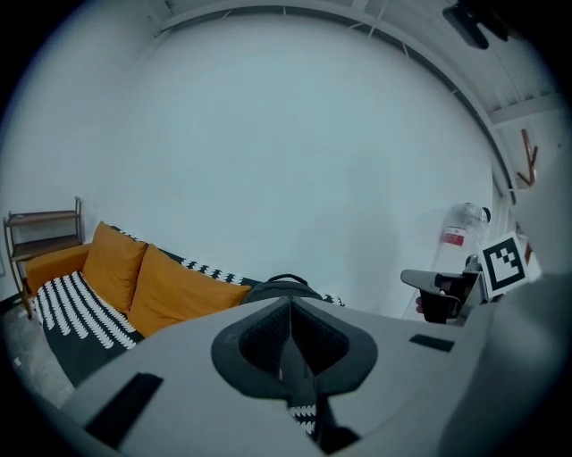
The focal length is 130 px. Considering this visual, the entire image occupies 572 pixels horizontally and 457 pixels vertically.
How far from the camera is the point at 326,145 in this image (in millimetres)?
507

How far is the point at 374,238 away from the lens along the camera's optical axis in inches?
22.39

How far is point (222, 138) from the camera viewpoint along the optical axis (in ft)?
1.621

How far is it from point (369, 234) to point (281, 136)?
580 mm

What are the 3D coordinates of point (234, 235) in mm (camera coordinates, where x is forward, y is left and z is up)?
(555, 224, -29)

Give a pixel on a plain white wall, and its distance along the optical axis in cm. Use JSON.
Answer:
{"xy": [267, 134], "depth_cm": 49.7}

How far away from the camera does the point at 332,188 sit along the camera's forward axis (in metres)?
0.534

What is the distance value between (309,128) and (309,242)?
1.622ft

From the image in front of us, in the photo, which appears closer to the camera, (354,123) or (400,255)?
(354,123)

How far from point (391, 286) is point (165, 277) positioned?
3.570ft

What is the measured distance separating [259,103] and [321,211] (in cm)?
56.5

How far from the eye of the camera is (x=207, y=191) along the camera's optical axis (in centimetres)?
52.7

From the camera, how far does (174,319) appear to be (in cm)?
34.3

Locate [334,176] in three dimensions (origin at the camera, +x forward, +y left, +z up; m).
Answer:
(0.527, -0.200, 0.219)

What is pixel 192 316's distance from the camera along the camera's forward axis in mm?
363

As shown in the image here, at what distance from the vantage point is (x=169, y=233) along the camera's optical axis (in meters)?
0.544
